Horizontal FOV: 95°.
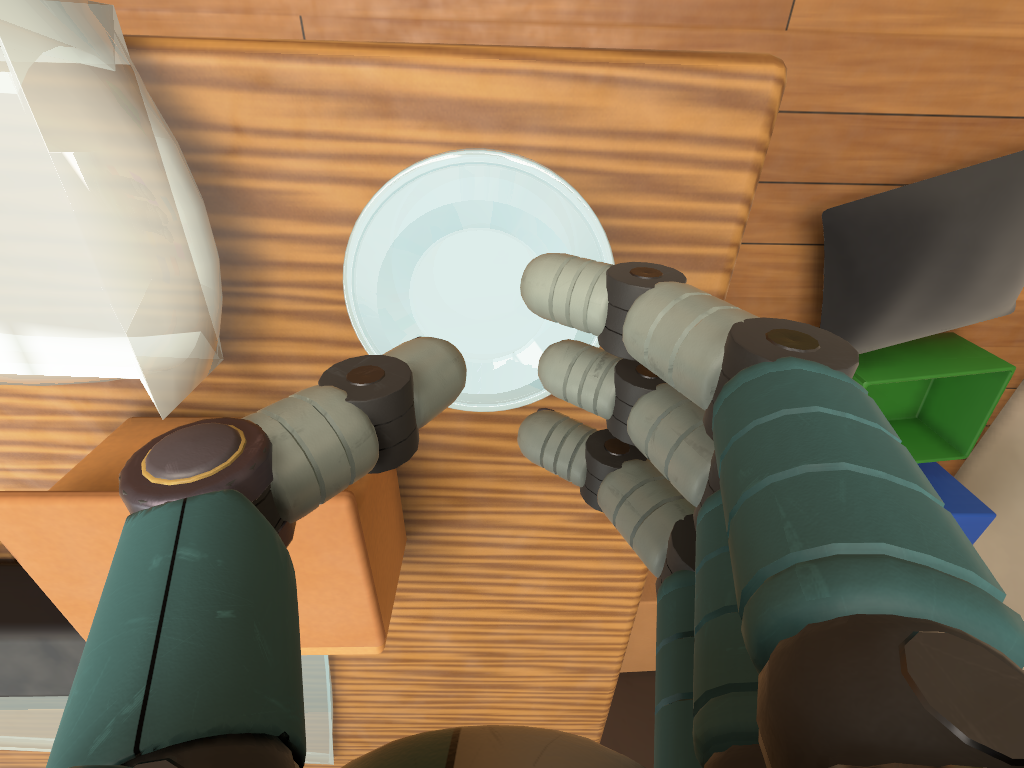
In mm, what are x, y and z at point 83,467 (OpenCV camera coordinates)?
(-312, 61, 343)

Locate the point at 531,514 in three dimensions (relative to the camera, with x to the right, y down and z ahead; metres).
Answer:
(0.020, 0.132, 0.475)

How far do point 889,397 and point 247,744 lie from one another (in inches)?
64.71

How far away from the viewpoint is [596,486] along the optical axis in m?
0.192

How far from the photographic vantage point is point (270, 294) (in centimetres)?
34.4

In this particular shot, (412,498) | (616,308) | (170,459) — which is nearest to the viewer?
(170,459)

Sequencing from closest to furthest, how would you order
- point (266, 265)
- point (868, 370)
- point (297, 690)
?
1. point (297, 690)
2. point (266, 265)
3. point (868, 370)

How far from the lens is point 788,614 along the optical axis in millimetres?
61

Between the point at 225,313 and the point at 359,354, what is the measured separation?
3.93 inches

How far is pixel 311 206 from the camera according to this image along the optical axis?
312 mm

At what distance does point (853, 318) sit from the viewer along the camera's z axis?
1.017m

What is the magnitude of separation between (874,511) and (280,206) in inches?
13.65

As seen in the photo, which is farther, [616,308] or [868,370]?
[868,370]

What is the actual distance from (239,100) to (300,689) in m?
0.318

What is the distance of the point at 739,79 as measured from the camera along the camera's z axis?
27.9 cm

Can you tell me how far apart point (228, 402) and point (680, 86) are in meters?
0.405

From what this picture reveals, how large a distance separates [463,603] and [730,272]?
454 millimetres

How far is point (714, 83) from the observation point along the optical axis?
11.00 inches

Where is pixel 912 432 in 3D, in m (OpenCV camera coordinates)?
(1.103, 0.134, 1.296)

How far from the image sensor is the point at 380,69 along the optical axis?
0.894ft

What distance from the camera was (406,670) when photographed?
2.075ft

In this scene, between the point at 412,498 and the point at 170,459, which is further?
the point at 412,498

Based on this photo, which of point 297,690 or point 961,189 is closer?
point 297,690
